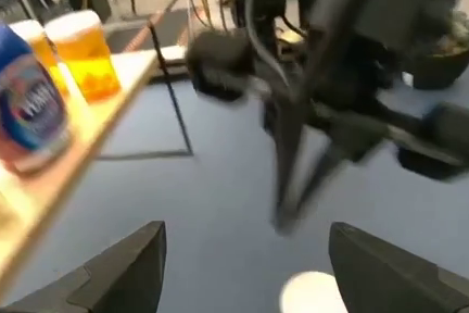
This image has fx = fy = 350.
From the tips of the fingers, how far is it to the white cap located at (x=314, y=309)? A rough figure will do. 14 cm
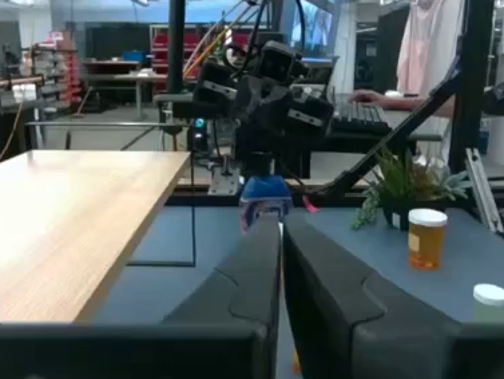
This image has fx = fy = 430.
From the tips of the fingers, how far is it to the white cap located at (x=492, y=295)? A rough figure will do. 34 cm
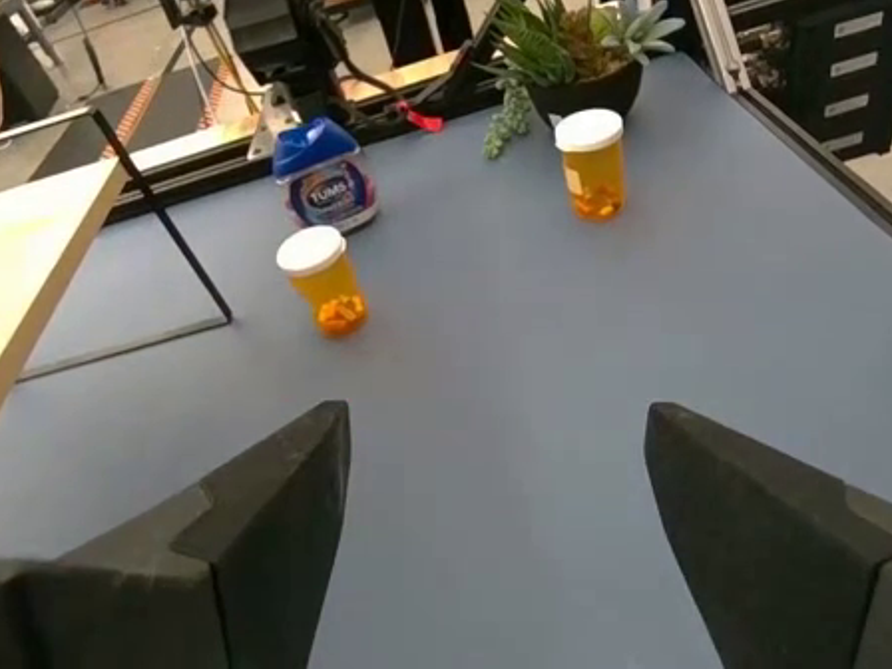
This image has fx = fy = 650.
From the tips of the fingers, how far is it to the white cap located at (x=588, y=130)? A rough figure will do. 37 cm
